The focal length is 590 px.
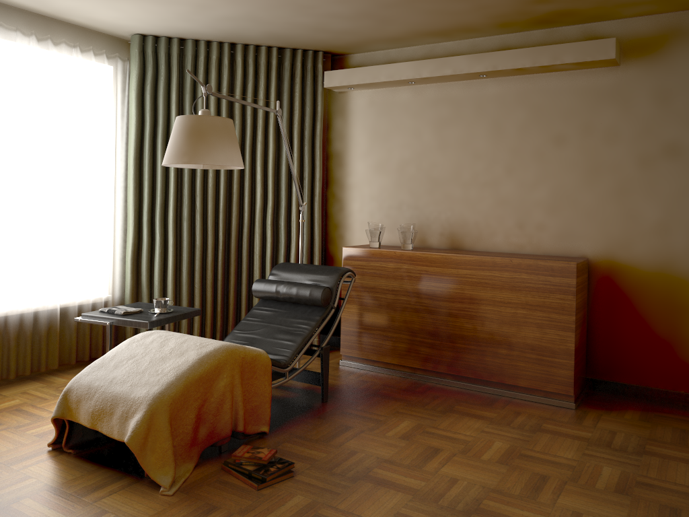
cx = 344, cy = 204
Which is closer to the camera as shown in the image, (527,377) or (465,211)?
(527,377)

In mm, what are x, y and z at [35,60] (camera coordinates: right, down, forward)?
(-2062, -962, 3972)

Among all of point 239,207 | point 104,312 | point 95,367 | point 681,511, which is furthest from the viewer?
point 239,207

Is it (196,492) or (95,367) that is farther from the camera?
(95,367)

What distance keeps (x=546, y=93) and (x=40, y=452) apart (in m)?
3.71

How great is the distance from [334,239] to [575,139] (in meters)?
2.08

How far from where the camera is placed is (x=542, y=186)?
13.6 ft

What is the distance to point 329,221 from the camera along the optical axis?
5.08 m

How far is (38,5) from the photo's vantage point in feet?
12.7

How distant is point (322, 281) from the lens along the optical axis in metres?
3.86

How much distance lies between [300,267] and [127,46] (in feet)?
7.49

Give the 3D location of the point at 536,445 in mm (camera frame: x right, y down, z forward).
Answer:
(987, 1238, 3055)

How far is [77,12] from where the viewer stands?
4014mm

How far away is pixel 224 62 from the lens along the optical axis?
4682 millimetres

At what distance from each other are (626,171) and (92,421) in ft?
11.2

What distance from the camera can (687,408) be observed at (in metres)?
3.68

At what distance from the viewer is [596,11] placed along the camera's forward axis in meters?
3.76

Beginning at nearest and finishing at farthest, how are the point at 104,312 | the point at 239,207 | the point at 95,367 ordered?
the point at 95,367
the point at 104,312
the point at 239,207

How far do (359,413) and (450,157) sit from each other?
202 centimetres

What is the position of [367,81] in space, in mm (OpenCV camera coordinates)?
(176, -960, 4632)

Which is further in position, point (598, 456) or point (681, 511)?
point (598, 456)

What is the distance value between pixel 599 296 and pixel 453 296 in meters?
0.96

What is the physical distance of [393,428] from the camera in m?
3.25
